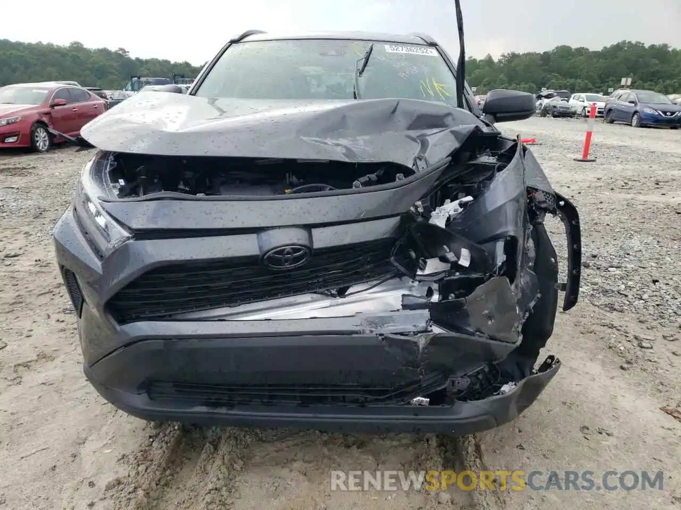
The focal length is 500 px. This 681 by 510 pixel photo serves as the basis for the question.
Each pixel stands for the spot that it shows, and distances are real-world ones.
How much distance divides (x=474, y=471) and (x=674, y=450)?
944 mm

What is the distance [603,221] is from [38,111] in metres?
10.8

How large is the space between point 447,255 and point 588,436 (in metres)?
1.20

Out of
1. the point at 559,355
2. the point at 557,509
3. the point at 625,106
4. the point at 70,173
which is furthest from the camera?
the point at 625,106

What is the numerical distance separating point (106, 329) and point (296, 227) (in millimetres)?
712

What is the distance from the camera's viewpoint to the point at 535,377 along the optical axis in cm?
181

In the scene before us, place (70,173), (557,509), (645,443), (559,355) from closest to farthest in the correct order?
(557,509) < (645,443) < (559,355) < (70,173)

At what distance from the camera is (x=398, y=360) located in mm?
1582

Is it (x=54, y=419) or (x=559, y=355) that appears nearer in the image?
(x=54, y=419)

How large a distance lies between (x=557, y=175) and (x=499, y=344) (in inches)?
311

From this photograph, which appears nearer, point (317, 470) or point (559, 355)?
point (317, 470)

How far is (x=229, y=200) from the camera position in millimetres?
1663

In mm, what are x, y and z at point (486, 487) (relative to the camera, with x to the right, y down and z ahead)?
(573, 916, 1965)

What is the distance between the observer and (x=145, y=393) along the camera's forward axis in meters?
1.74

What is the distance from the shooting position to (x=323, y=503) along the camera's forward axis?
1.88 metres

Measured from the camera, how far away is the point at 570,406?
249 centimetres

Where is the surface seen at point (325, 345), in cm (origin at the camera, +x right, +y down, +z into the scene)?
(-5, 28, 155)

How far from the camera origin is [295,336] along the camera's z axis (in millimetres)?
1555

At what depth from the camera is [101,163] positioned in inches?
90.6

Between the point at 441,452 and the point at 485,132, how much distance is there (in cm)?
140

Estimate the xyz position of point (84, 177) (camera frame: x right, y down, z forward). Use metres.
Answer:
(-1.10, -0.33, 2.14)

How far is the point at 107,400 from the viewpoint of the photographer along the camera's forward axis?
5.99ft

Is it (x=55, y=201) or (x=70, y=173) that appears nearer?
(x=55, y=201)
